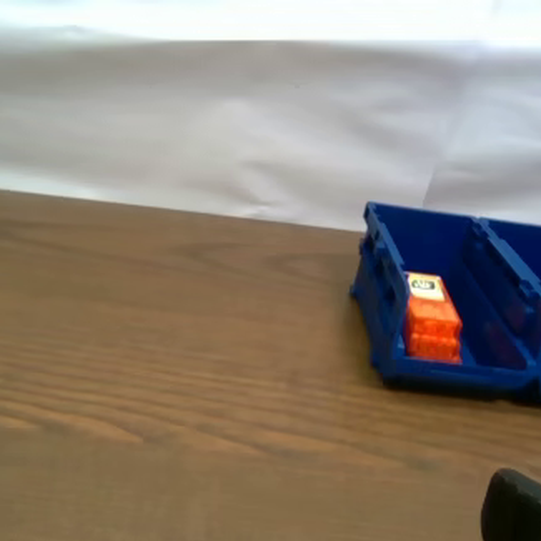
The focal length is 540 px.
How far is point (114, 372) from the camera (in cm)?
37.3
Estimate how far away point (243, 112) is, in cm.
56.2
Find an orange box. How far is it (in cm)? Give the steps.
Location: (431, 318)
Opposite edges: (407, 316), (459, 318)
Span in the image = sqrt((459 - 407)^2 + (318 - 316)^2) = 52 px
True span: about 3.7 cm
Distance = focal length * true span / span in the image = 540 * 3.7 / 52 = 38.4 cm
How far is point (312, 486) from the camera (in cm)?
30.7
